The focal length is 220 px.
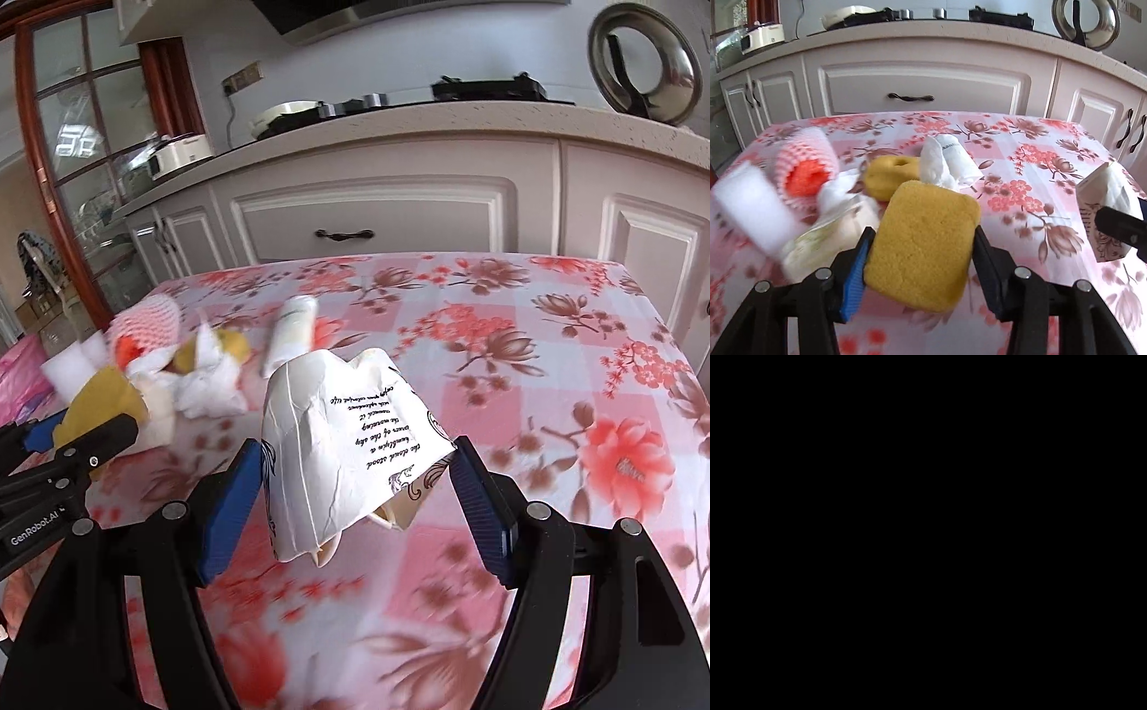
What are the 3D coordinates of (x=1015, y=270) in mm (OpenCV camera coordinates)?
(35, 37, 77)

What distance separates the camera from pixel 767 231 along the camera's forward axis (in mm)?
159

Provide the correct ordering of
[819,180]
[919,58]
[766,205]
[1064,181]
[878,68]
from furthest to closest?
1. [878,68]
2. [919,58]
3. [1064,181]
4. [819,180]
5. [766,205]

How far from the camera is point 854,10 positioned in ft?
2.197

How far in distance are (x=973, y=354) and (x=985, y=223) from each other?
13.3 cm

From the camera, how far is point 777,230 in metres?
0.168

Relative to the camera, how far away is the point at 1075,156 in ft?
1.098

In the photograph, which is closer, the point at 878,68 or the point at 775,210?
the point at 775,210

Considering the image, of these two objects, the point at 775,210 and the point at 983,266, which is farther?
the point at 775,210

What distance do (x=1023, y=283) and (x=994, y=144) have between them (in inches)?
12.08

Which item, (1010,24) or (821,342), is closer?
(821,342)

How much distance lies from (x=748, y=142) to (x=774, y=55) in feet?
2.086

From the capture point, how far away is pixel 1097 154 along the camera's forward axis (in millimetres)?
350

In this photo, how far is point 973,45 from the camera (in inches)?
17.26

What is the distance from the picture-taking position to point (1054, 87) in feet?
1.458

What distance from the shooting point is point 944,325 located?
140 millimetres

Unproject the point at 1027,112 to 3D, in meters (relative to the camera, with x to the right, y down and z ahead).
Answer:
(0.255, -0.166, 0.506)

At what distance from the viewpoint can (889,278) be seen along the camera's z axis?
0.302ft

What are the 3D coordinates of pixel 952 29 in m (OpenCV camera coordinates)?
(0.054, -0.333, 0.406)

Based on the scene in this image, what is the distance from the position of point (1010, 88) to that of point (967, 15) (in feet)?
2.091

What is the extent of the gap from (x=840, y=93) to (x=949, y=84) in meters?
0.343

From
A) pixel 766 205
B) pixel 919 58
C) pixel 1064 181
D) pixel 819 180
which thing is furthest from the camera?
pixel 919 58

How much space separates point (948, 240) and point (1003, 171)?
216mm
